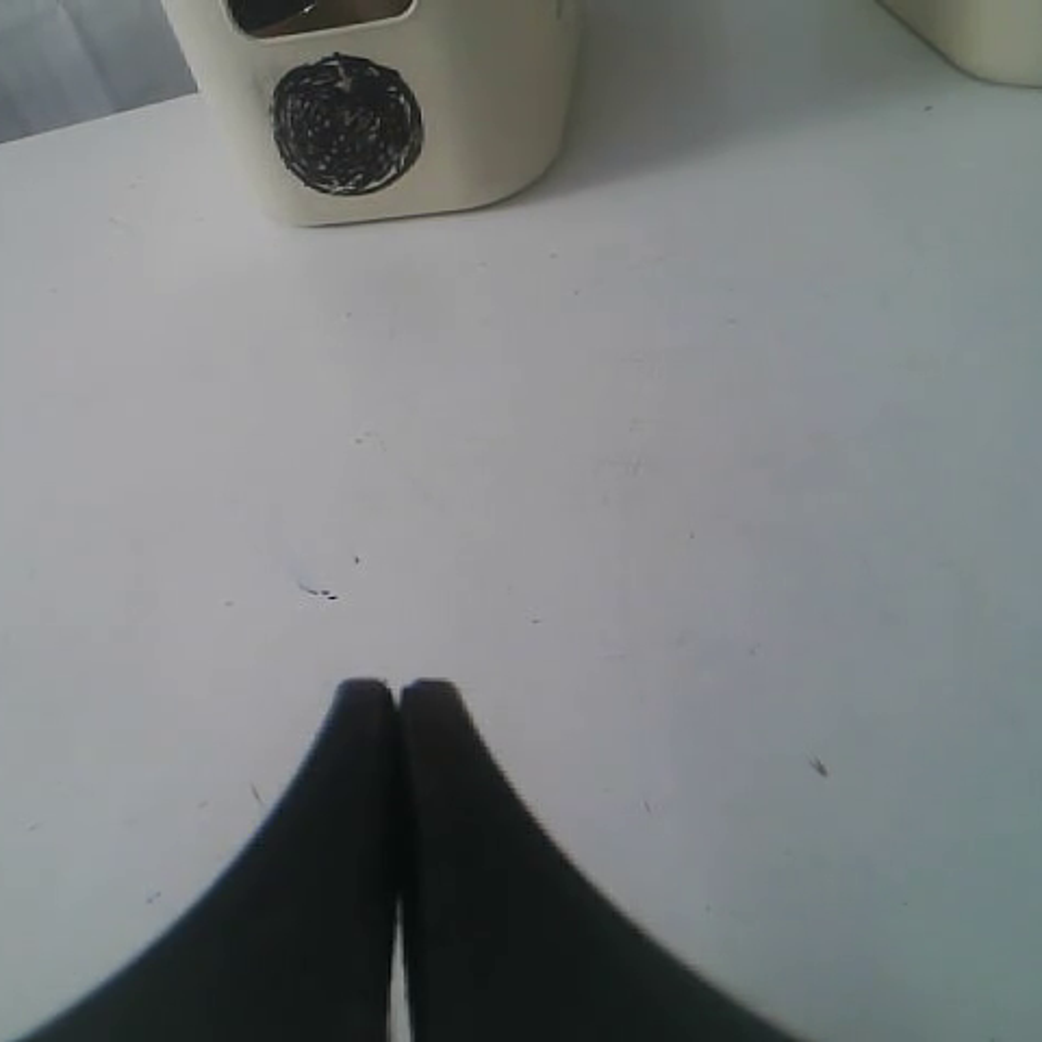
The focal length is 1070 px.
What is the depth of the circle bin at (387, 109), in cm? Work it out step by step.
Physical size ~ 15.5 cm
Edges: (213, 112), (565, 112)
Apparent size = 565 - 213 = 352 px
Distance = focal length * physical size / apparent size = 1070 * 15.5 / 352 = 47.1 cm
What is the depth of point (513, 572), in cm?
31.4
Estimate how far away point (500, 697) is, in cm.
28.1
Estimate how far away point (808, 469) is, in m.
0.319
